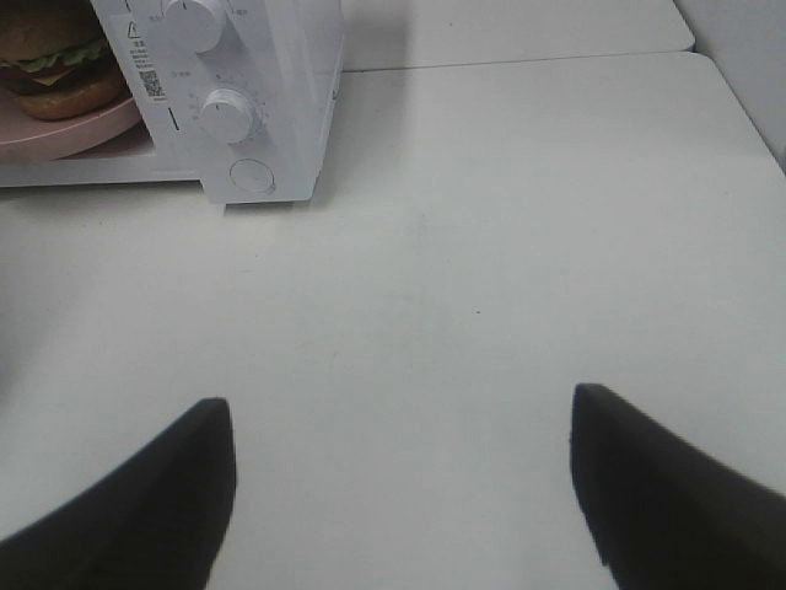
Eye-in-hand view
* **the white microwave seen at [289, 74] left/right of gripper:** left
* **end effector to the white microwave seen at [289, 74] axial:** 15.1 in
